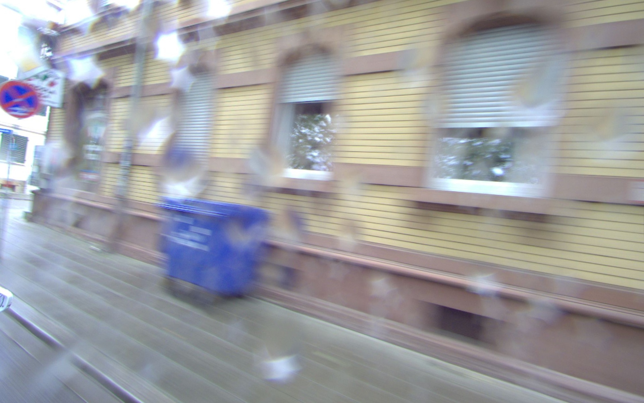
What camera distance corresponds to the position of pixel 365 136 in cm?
428

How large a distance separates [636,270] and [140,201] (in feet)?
24.6

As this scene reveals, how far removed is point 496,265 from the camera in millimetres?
3416

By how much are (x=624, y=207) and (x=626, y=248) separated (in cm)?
35

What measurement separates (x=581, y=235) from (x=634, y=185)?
0.58 meters

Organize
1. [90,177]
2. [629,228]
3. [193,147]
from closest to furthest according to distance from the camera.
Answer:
[629,228] → [193,147] → [90,177]

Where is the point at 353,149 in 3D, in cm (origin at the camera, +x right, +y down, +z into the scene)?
(39, -77, 434)

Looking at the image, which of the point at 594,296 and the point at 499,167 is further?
the point at 499,167

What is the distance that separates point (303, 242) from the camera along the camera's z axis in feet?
15.0

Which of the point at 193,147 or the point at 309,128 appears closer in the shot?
the point at 309,128

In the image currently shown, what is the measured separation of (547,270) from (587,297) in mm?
359

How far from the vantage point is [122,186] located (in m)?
6.79

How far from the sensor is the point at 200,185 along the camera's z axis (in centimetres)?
569

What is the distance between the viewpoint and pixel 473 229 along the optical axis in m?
3.54

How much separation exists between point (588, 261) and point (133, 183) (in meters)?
7.47

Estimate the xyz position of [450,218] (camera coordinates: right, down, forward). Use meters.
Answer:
(1.41, 0.08, 3.67)

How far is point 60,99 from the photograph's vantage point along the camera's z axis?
5.58 m

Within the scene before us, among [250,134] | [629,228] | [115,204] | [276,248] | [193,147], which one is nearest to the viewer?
[629,228]

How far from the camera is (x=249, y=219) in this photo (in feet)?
14.4

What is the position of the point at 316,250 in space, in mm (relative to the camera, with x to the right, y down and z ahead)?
(-93, 510, 4450)

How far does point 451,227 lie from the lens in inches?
144

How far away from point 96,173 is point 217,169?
514 cm

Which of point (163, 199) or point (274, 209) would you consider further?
point (163, 199)
